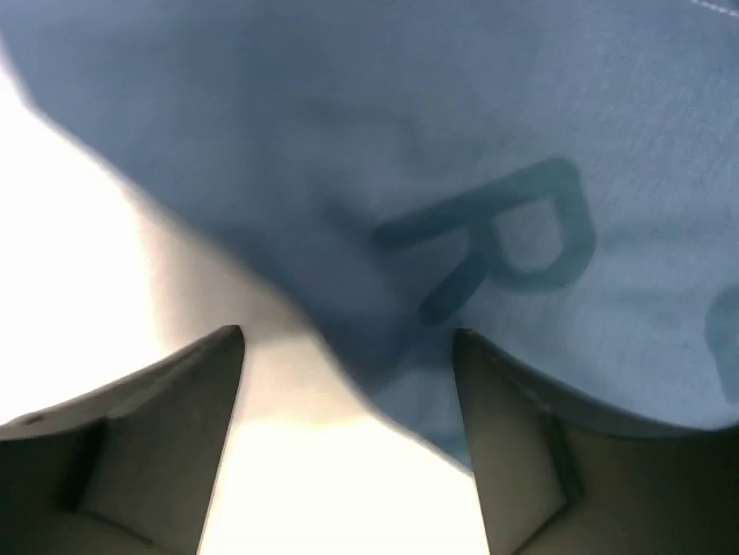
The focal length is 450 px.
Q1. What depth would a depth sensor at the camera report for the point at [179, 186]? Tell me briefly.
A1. Around 13.0 cm.

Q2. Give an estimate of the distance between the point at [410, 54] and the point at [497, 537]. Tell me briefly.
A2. About 12.3 cm apart.

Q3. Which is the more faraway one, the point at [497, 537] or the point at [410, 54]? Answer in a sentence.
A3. The point at [410, 54] sits farther back.

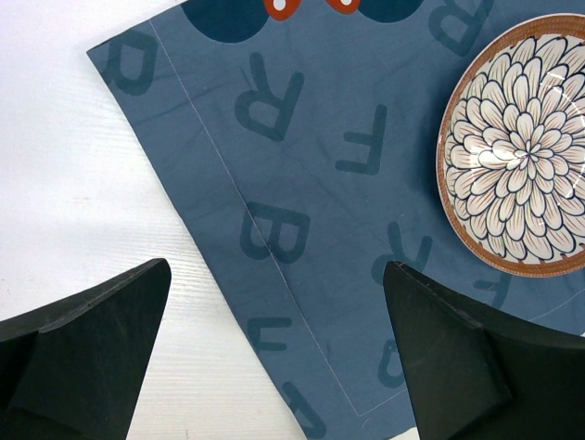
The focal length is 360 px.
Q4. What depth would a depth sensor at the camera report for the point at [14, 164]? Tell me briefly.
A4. Around 26.4 cm.

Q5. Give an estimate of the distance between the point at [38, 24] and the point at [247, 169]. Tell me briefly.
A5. About 17.7 cm apart.

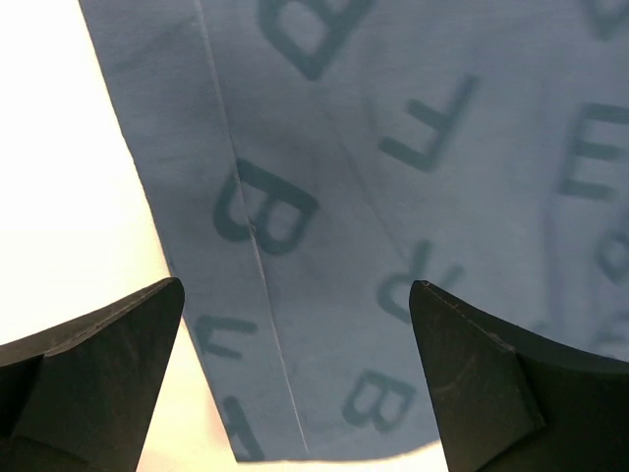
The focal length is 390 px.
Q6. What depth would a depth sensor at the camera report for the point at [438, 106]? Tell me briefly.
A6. Around 19.8 cm.

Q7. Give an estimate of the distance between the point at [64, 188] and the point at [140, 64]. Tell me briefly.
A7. About 7.1 cm apart.

